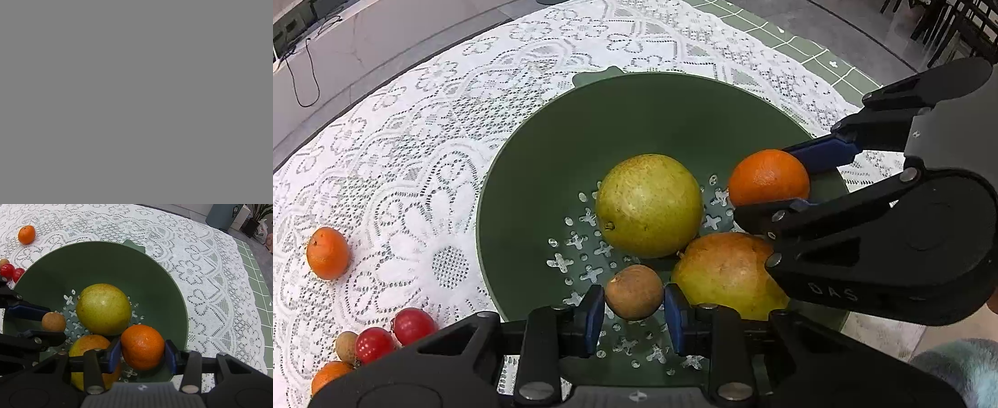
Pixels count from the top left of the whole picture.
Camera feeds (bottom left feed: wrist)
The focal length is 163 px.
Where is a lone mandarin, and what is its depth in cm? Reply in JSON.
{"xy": [26, 235], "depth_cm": 25.2}
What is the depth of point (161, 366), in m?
0.15
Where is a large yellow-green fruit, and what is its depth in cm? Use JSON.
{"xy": [103, 308], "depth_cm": 17.3}
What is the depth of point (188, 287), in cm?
29.3
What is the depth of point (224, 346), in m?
0.24
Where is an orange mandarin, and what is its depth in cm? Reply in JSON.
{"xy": [142, 345], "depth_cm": 13.0}
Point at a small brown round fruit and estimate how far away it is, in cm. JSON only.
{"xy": [53, 321], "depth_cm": 14.8}
